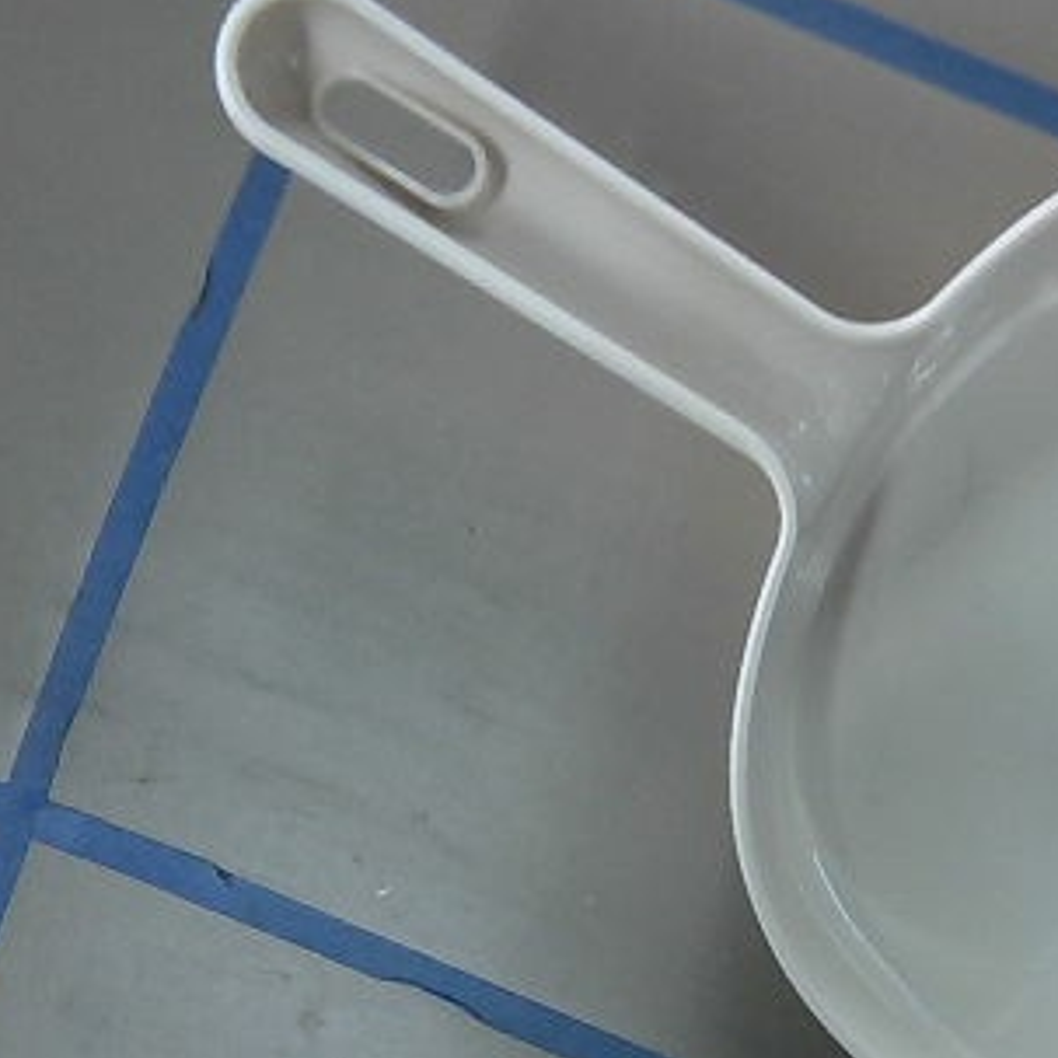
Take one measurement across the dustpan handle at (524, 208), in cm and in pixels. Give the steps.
Real span ≈ 14.4 cm
Edge pixels: (229, 19), (855, 421)
Apparent span = √((855 - 229)² + (421 - 19)²) = 744 px
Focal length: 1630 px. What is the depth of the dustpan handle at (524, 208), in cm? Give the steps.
Depth = focal length · real span / apparent span = 1630 · 14.4 / 744 = 31.5 cm
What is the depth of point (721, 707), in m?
0.373
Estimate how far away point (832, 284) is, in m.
0.365
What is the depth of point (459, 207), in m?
0.319
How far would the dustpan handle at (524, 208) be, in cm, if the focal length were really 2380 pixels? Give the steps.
Depth = focal length · real span / apparent span = 2380 · 14.4 / 744 = 46.1 cm
